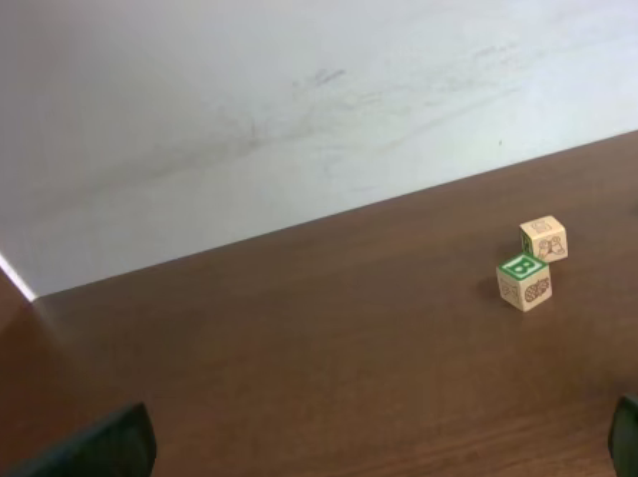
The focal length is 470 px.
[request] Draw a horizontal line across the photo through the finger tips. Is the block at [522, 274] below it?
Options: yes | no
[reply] no
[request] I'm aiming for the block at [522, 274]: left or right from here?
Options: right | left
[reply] right
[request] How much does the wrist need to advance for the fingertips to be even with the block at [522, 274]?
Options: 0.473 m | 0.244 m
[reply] 0.244 m
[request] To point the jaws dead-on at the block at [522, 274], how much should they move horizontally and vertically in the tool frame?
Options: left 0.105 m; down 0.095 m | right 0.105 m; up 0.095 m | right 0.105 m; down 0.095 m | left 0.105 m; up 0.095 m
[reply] right 0.105 m; down 0.095 m
